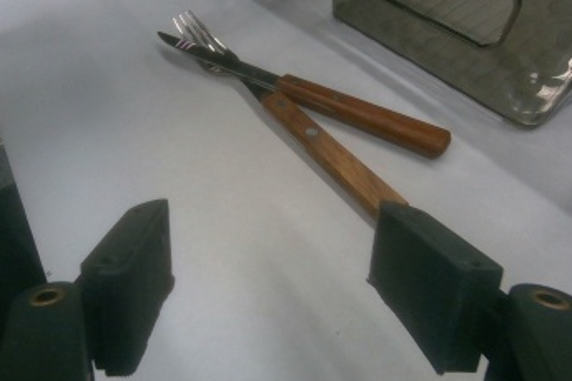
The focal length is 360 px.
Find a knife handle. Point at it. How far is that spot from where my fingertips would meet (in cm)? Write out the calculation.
Where the fingertips would meet: at (267, 220), depth: about 11.2 cm
Knife handle: at (419, 137), depth: about 18.0 cm
Ahead = object depth - fingertip depth = 18.0 - 11.2 = 6.8 cm
Right of the fingertips: about 8.1 cm
Down from the fingertips: about -3.8 cm
Straight-line distance = sqrt(ahead^2 + right^2 + down^2) = sqrt(6.8^2 + 8.1^2 + (-3.8)^2) = 11.2 cm
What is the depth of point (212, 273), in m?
0.173
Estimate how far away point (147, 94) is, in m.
0.245
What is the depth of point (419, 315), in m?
0.081
